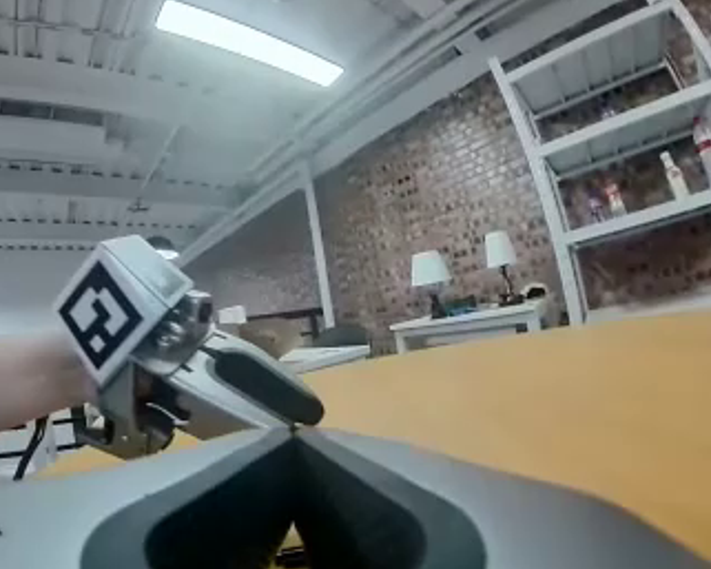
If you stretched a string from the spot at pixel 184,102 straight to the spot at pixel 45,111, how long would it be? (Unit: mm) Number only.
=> 1322
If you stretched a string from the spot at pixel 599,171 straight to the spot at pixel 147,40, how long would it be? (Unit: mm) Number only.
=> 3094
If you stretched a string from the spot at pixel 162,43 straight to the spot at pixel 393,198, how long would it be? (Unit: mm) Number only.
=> 2173
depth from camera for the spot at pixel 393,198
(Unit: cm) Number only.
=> 278.1
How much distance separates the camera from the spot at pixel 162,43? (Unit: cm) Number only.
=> 176.0
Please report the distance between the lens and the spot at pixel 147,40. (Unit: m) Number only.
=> 1.694
